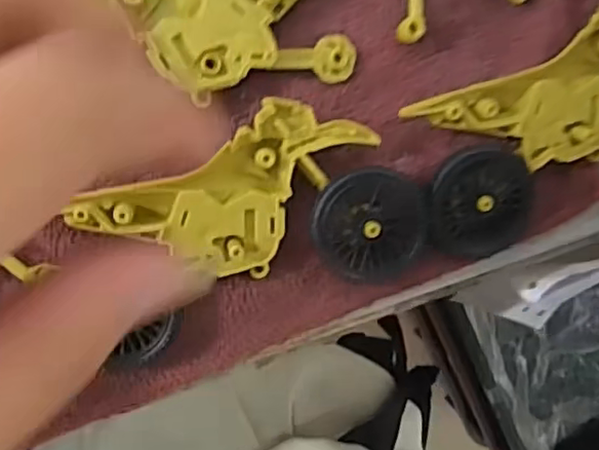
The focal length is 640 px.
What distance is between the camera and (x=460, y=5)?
0.217 metres

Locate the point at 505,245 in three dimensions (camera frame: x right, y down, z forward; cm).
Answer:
(7.2, 0.7, 22.9)

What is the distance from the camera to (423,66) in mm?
218

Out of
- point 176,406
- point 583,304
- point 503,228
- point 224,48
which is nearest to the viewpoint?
point 224,48

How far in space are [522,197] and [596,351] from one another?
0.774 m

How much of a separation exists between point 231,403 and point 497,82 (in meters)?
0.200

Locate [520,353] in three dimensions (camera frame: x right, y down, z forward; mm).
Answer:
(299, 175, 885)

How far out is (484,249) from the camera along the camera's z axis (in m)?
0.228

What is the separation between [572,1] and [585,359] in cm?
78.8

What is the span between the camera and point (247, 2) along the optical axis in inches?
7.74

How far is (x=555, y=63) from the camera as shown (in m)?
0.216

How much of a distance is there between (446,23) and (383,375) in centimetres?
22.8

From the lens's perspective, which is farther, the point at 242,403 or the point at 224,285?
the point at 242,403

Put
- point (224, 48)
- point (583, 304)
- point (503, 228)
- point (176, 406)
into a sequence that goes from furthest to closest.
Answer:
1. point (583, 304)
2. point (176, 406)
3. point (503, 228)
4. point (224, 48)

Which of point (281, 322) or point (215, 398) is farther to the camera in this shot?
point (215, 398)

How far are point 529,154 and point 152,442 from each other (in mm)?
219

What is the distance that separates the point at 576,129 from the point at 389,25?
0.073 metres

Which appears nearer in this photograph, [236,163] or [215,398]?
[236,163]

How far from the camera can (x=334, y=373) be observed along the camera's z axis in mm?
363

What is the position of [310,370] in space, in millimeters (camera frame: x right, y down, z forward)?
(6, 80, 352)

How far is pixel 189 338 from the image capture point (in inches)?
8.38

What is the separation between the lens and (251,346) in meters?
0.217

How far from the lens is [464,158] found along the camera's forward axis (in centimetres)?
21.3
